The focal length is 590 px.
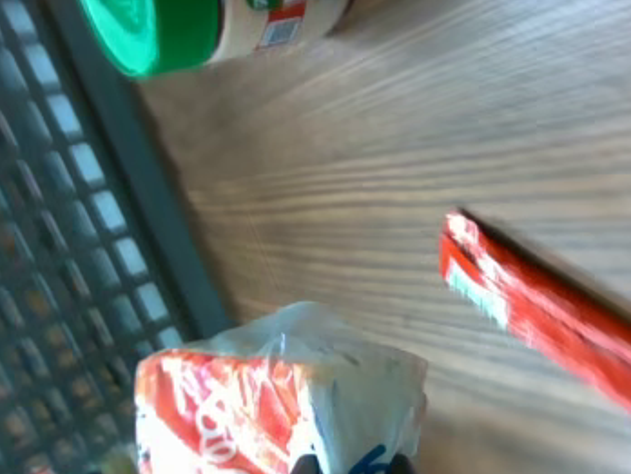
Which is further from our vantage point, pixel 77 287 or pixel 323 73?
pixel 77 287

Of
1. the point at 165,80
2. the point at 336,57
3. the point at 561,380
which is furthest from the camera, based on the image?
the point at 165,80

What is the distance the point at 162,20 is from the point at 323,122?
0.104 meters

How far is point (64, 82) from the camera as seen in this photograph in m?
0.429

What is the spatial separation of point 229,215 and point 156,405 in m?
0.281

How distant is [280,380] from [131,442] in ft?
1.182

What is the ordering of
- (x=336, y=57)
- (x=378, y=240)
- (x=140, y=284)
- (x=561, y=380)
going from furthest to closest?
(x=140, y=284), (x=378, y=240), (x=336, y=57), (x=561, y=380)

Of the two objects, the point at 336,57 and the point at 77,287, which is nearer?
the point at 336,57

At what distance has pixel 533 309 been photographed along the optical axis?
0.665 ft

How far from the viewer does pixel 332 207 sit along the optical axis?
298 mm

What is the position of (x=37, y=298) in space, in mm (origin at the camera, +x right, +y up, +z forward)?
(-179, -40, 391)

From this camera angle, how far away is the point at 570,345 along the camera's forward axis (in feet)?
0.641

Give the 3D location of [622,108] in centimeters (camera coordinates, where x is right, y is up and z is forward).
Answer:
(8.7, 3.6, 16.2)

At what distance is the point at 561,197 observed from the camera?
188mm

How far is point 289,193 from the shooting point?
1.076 ft

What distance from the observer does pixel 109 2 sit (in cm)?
20.7

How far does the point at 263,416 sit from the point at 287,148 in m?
0.228

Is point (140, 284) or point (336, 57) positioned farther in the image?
point (140, 284)

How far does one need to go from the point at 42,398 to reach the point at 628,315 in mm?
349

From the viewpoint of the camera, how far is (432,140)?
0.742 feet

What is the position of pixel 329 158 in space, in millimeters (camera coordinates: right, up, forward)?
(7, 37, 285)

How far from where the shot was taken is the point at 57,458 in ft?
1.257
